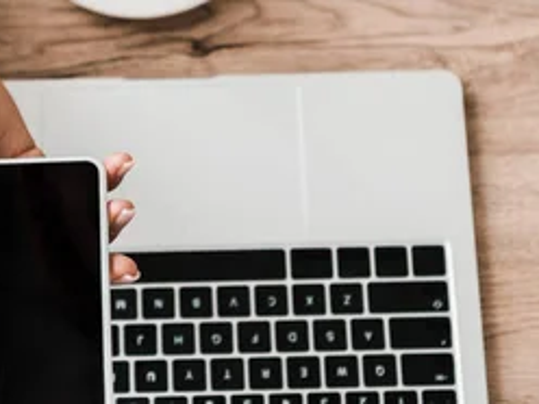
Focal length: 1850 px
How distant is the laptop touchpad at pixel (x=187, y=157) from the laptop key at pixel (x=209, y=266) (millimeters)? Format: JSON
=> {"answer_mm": 58}
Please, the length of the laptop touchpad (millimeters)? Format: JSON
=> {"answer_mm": 149}
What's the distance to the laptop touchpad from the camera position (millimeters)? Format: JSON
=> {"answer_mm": 945}
